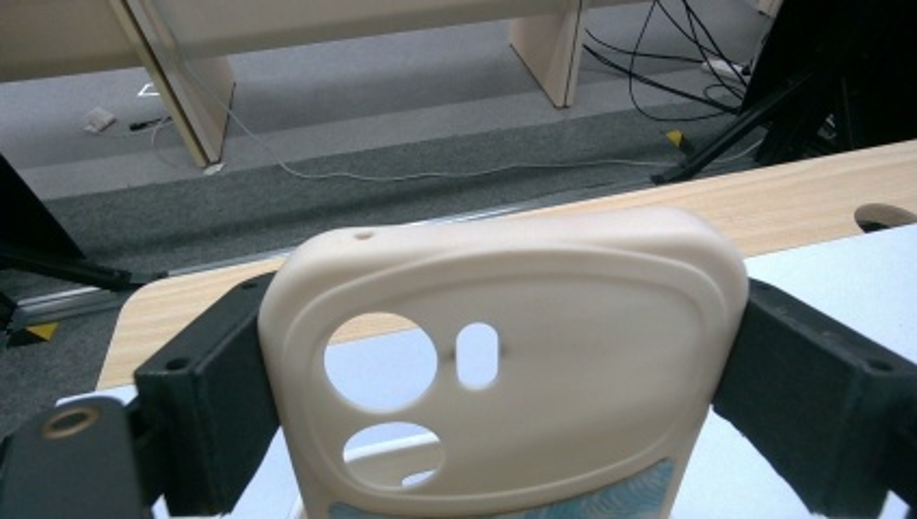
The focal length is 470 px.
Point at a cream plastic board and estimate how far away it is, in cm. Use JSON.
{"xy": [606, 293], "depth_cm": 7.6}
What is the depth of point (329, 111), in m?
1.717
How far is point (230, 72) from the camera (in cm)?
185.6
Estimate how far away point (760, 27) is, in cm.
199.9
